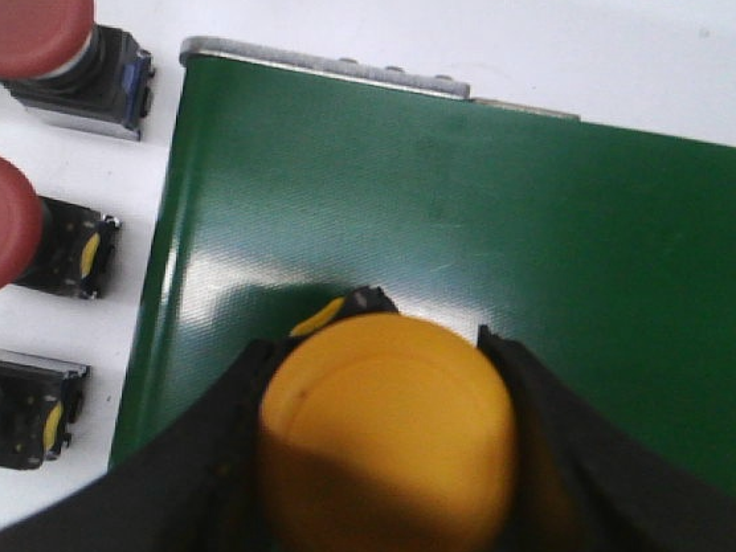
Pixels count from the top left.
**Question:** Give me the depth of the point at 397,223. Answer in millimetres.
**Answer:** 176 millimetres

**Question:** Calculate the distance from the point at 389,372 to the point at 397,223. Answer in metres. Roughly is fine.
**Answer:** 0.08 metres

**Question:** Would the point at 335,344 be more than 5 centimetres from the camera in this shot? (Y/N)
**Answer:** Y

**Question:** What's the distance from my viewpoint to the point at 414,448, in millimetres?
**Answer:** 95 millimetres

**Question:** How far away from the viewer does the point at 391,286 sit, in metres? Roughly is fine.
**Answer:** 0.18 metres

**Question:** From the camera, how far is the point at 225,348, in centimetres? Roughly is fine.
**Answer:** 17 centimetres

